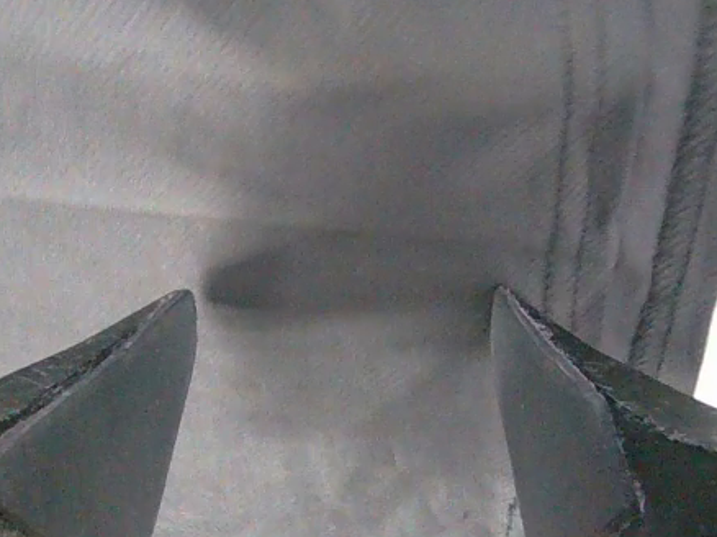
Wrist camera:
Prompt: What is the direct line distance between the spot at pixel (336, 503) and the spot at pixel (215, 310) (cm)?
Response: 6.8 centimetres

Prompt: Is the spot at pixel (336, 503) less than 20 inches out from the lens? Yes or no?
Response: yes

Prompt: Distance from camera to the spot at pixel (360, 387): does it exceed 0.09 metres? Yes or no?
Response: yes

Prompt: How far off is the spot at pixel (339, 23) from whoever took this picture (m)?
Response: 0.126 metres

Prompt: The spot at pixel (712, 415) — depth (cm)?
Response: 8.1 centimetres

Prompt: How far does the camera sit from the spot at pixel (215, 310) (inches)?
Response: 6.3 inches

